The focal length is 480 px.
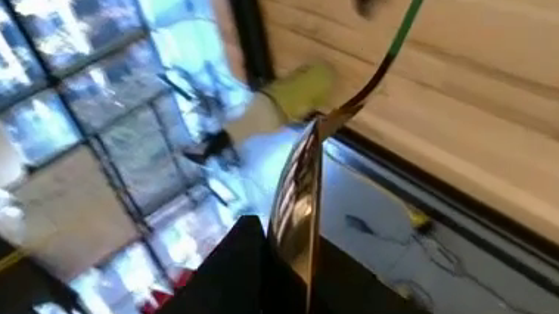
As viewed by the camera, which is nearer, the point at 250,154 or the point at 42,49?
the point at 42,49

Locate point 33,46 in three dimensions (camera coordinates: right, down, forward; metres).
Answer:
(-1.702, -0.766, 3.116)

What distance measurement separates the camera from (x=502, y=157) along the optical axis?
588 mm

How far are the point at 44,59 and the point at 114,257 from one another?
5.823 feet

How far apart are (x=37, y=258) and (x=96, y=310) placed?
31.27 inches

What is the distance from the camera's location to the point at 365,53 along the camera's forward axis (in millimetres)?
682

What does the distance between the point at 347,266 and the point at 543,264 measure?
0.646 meters

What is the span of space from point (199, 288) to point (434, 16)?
21.52 inches

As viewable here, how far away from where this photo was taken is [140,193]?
3.997m

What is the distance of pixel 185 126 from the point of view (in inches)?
160.88

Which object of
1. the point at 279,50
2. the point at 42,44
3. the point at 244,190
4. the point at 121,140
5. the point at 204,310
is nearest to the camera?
the point at 204,310

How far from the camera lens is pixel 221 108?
3.616 m

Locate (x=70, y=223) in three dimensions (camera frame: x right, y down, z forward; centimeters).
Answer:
(-168.0, 53.2, 366.0)

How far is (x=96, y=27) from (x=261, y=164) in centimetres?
160.0

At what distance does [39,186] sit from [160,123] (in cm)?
108.0

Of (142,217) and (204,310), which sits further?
(142,217)

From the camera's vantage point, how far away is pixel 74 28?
128.55 inches

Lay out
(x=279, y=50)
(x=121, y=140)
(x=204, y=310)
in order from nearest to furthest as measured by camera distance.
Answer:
(x=204, y=310) → (x=279, y=50) → (x=121, y=140)

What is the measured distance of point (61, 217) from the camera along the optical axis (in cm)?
360.3

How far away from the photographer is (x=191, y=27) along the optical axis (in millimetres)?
3299

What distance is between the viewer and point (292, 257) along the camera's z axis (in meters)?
0.082

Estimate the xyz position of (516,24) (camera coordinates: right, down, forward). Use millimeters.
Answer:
(224, -127, 480)

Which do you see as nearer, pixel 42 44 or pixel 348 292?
pixel 348 292
